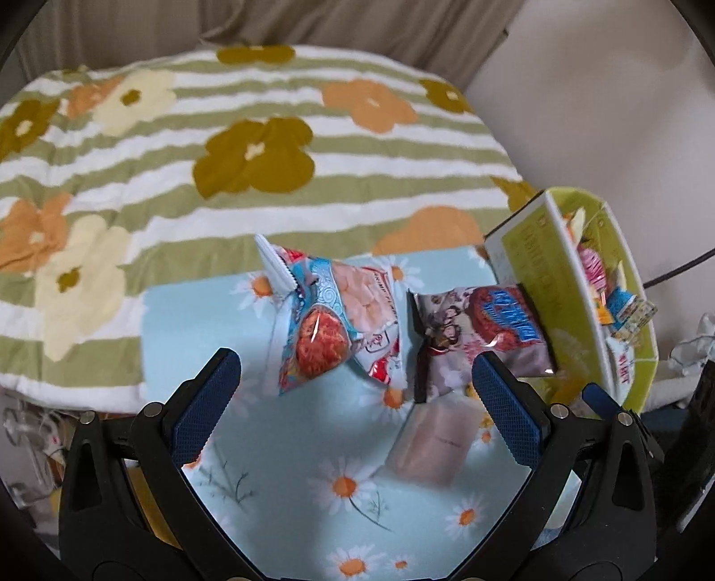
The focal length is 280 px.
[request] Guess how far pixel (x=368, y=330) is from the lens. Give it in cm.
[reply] 17.0 centimeters.
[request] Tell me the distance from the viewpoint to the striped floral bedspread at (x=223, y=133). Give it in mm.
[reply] 517 millimeters.
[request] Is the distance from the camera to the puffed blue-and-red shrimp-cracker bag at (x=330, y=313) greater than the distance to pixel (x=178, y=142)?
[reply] Nope.
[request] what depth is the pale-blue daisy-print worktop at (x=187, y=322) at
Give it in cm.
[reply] 20.5 centimeters.
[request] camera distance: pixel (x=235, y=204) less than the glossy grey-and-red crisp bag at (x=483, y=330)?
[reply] Nope.
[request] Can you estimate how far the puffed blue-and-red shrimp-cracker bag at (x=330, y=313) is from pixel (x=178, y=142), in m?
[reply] 0.589 meters.
